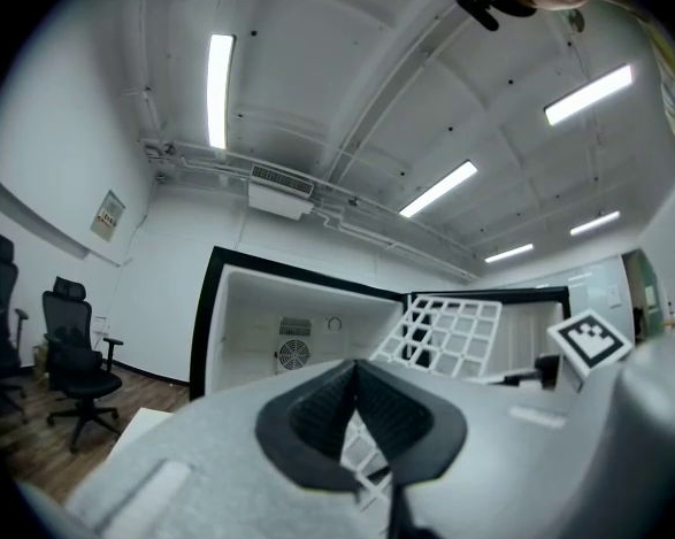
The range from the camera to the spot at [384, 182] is 2730mm.
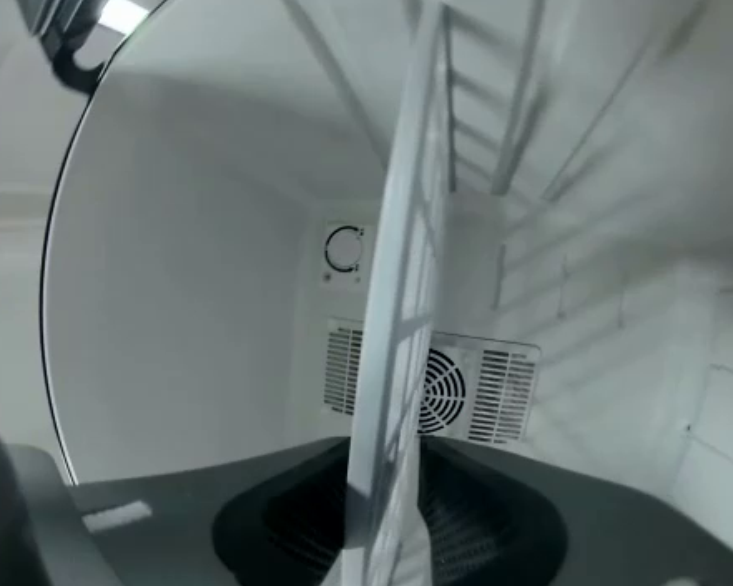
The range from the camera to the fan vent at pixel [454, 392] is 198mm.
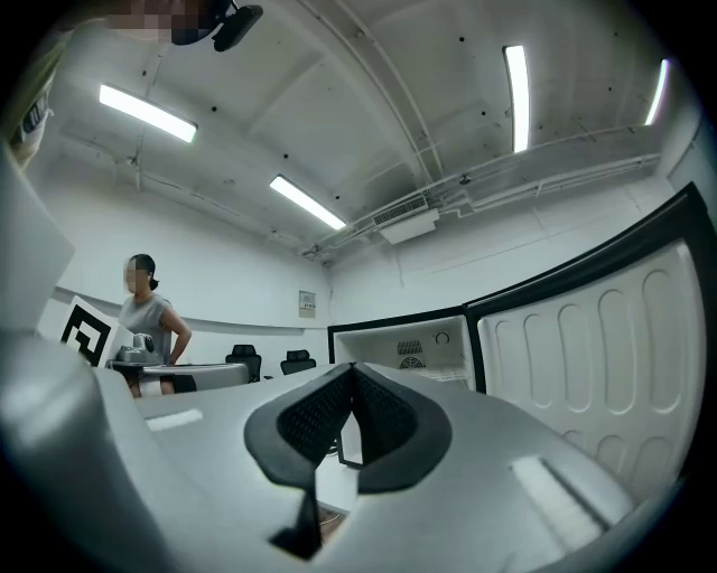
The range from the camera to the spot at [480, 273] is 2238mm.
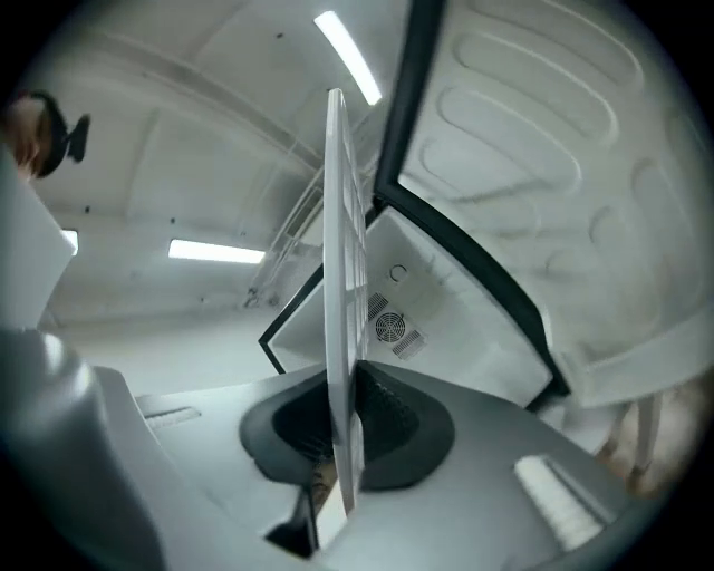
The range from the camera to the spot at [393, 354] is 446mm.
